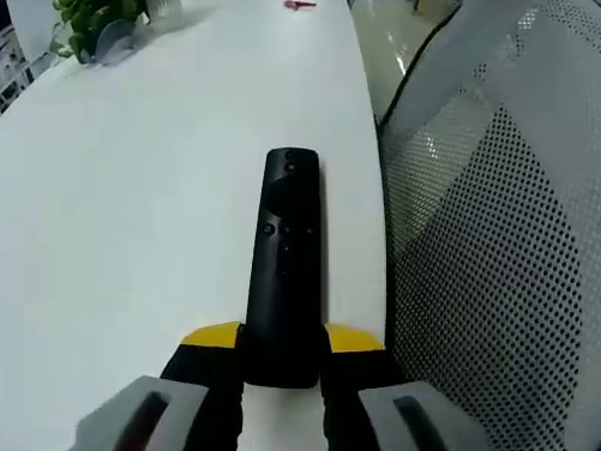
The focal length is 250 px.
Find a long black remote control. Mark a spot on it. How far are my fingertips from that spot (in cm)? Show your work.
Where the fingertips would meet: at (279, 295), depth ≈ 12.4 cm
Long black remote control: at (280, 338), depth ≈ 10.1 cm
Ahead = object depth − fingertip depth = 10.1 − 12.4 = -2.3 cm
Right of the fingertips ≈ 0.1 cm
Down from the fingertips ≈ 1.2 cm
Total distance = √(ahead² + right² + down²) = √((-2.3)² + 0.1² + 1.2²) = 2.6 cm
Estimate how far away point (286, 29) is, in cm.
37.7
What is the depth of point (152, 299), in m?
0.13
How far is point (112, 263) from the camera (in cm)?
14.5
